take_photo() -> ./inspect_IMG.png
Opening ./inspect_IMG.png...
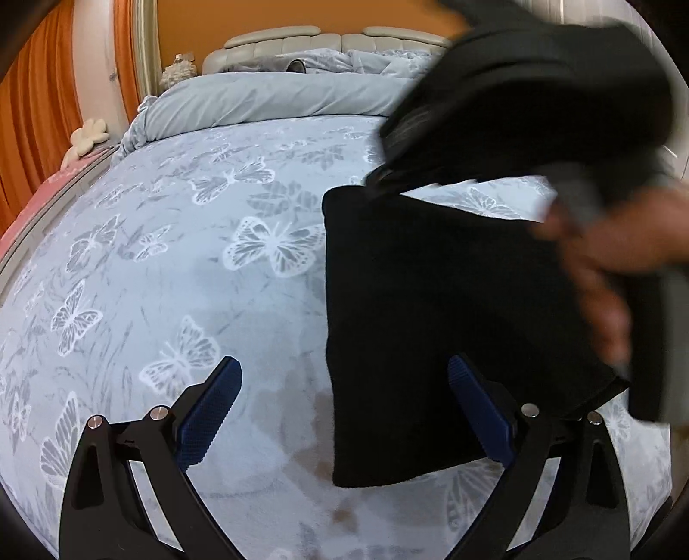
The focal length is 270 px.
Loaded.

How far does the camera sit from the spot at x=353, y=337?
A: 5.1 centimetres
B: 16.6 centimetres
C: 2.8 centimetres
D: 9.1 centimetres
B: 16.6 centimetres
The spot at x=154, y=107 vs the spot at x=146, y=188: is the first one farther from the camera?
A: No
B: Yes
B: Yes
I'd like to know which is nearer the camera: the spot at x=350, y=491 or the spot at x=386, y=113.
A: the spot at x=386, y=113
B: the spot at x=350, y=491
B: the spot at x=350, y=491
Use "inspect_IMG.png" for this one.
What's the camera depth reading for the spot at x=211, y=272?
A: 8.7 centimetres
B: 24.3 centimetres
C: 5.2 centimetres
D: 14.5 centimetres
B: 24.3 centimetres
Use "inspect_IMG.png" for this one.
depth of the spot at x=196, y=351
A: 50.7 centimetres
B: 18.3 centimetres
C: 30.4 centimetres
B: 18.3 centimetres
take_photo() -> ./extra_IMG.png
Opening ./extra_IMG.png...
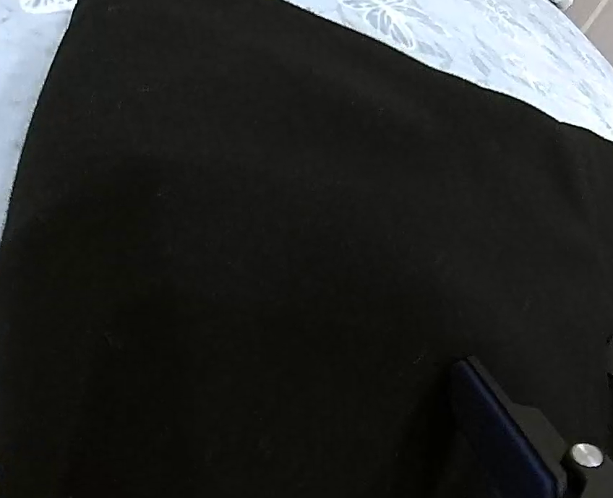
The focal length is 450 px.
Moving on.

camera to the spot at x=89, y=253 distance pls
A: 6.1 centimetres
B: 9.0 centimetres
B: 9.0 centimetres
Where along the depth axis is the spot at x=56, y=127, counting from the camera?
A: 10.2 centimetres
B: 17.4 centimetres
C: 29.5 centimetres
A: 10.2 centimetres
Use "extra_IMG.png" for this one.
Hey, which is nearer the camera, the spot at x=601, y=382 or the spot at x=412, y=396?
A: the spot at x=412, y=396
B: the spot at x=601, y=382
A: the spot at x=412, y=396
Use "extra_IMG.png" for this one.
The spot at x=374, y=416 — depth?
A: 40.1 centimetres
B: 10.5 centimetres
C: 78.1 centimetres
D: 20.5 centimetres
B: 10.5 centimetres
